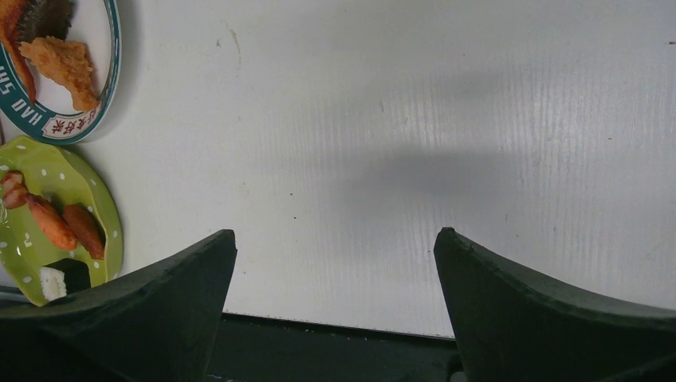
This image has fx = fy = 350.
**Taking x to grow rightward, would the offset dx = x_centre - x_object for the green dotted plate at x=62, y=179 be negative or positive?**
Positive

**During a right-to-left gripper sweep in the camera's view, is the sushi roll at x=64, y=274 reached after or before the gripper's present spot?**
After

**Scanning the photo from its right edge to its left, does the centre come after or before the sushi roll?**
Before

